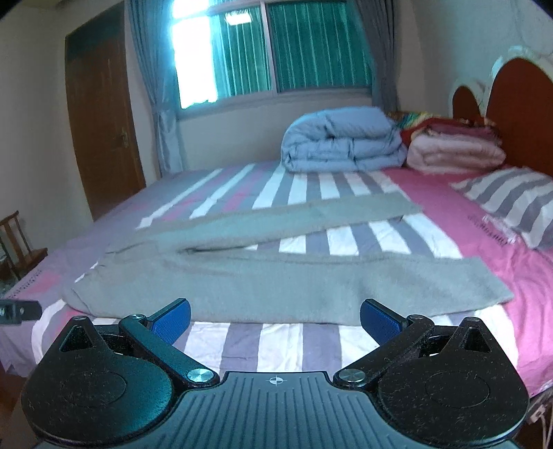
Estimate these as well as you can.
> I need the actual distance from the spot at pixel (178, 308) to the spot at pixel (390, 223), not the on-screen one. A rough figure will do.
About 54 cm, straight-line.
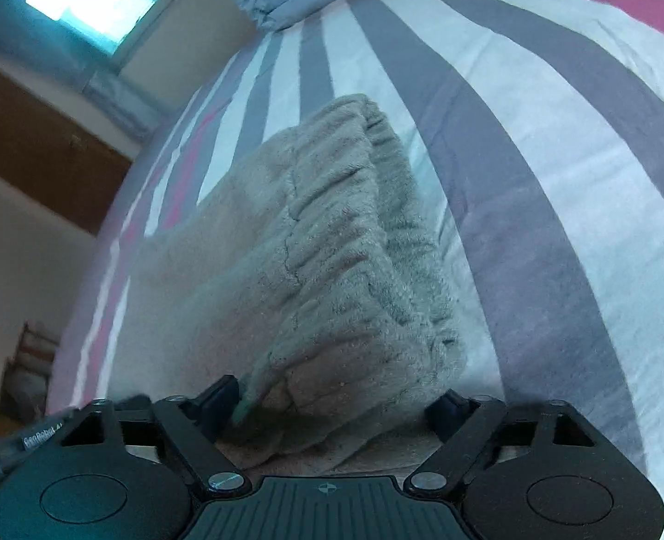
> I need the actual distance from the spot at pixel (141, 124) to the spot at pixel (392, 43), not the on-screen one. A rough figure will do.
About 162 cm, straight-line.
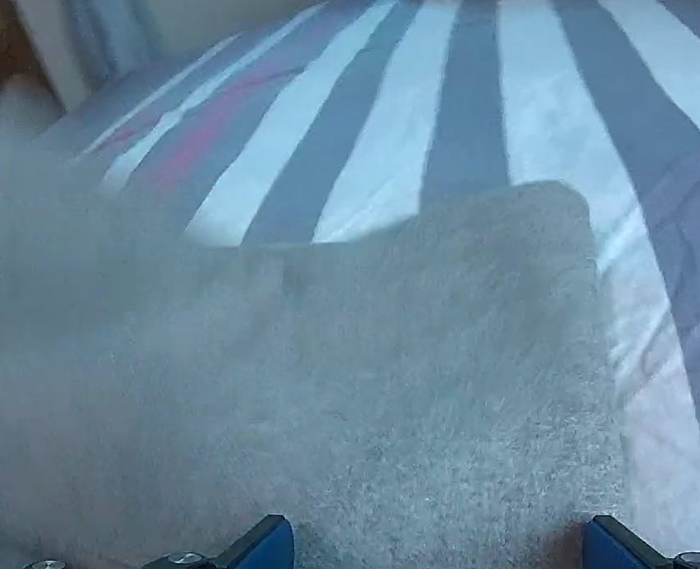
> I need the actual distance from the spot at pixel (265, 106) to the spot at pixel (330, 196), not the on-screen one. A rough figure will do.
About 27 cm, straight-line.
